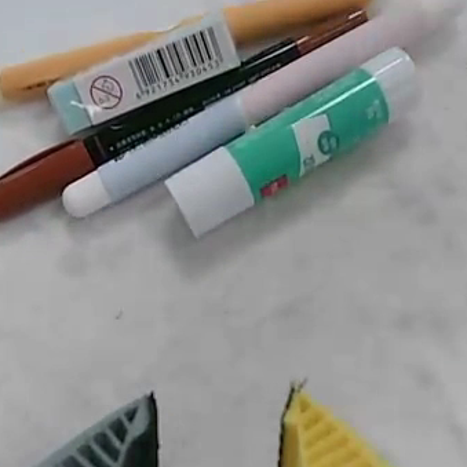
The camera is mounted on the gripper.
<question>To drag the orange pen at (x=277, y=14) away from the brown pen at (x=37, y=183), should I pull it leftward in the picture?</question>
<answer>no</answer>
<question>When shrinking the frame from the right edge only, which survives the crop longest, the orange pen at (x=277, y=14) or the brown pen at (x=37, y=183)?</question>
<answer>the brown pen</answer>
